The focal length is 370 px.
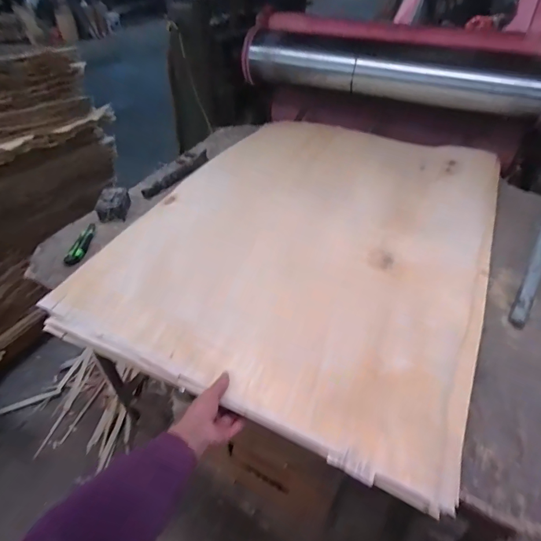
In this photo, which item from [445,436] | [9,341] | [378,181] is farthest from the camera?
[9,341]

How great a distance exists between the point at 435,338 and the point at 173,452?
50.8 centimetres

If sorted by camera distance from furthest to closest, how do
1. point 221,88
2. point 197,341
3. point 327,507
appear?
point 221,88 > point 327,507 > point 197,341

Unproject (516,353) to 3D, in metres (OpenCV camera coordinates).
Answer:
(0.484, 0.164, 0.727)

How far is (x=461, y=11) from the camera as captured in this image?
6.611 ft

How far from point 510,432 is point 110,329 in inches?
29.33

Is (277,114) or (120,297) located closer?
(120,297)

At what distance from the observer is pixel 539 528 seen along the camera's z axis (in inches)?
20.00

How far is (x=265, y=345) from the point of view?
687 millimetres

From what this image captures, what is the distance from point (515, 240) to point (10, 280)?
1.701 m

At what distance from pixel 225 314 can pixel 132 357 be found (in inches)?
7.70

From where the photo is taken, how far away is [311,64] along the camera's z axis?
58.28 inches

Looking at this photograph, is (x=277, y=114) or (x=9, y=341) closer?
(x=9, y=341)

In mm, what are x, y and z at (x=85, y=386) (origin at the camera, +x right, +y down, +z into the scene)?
(-759, 479, 1471)

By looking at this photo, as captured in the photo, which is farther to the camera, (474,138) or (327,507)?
(474,138)

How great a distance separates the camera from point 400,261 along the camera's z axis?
849mm

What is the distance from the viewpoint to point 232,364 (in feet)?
2.189

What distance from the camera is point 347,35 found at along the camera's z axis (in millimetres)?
1628

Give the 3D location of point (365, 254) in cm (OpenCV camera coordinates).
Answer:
(22.1, -3.7, 86.2)

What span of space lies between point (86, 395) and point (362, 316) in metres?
1.252

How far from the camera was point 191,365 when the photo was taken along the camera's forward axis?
2.213 feet

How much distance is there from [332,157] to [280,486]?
1.002 metres

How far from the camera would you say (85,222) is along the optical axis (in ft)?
3.515
